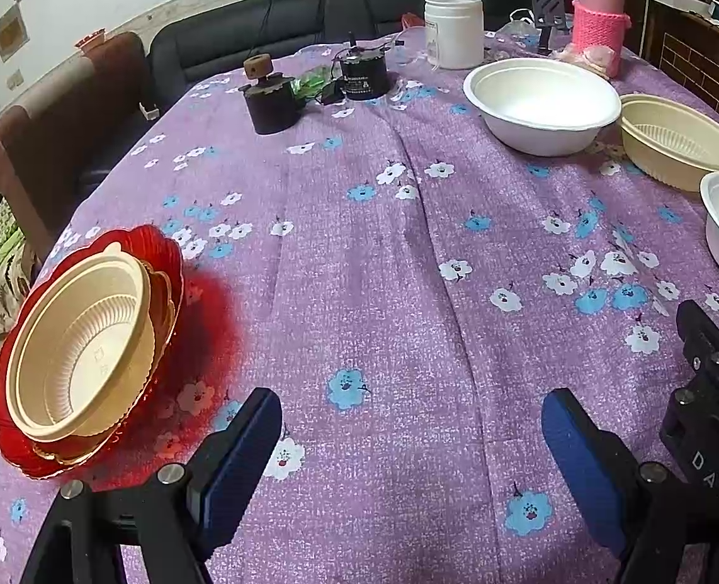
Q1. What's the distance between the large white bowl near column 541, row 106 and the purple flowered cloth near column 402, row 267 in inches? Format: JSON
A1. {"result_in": 10.1}

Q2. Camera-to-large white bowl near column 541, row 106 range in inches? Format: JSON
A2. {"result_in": 13.4}

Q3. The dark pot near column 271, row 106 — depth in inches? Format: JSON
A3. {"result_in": 15.9}

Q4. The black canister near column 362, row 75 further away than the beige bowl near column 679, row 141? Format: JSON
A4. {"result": true}

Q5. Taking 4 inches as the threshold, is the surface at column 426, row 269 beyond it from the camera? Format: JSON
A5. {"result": true}

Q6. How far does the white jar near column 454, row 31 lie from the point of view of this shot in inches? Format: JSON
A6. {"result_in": 16.9}

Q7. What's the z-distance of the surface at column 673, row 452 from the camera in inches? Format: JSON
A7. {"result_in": 3.4}

